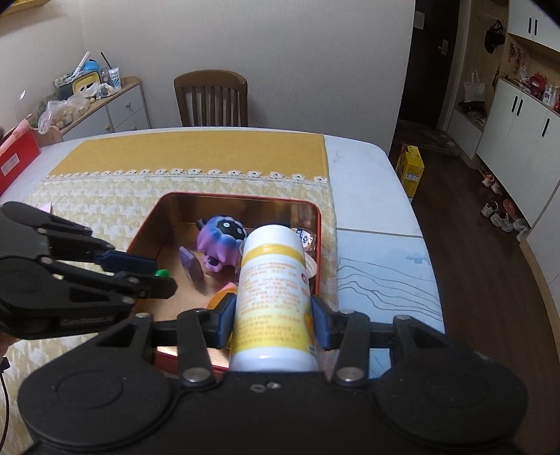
Along the viewing direction, how far away is pixel (378,236)?
1) 326 mm
2) 1577 mm
3) 717 mm
Answer: 1)
Is pixel (217,36) farther from the camera than pixel (73,299), or is it the other way around?
1) pixel (73,299)
2) pixel (217,36)
Answer: 2)
How far apart, point to point, are pixel (198,365) and pixel (217,36)?
1) 599 mm
2) 1251 mm
Answer: 2)
Tell me how far into the scene pixel (292,19) sits, measured from the camera.
1) 798 mm
2) 1127 mm
Answer: 1)
For pixel (198,365) and pixel (88,103), which is farther from the camera?
1) pixel (88,103)
2) pixel (198,365)
Answer: 1)
camera to pixel (459,138) distance pls
1) 2038 mm
2) 9270 mm
3) 4347 mm
Answer: 1)
Not the pixel distance, the real one: how far is pixel (292,19) from pixel (88,103)?
1) 452 mm
2) 1861 mm
3) 917 mm
Answer: 3)
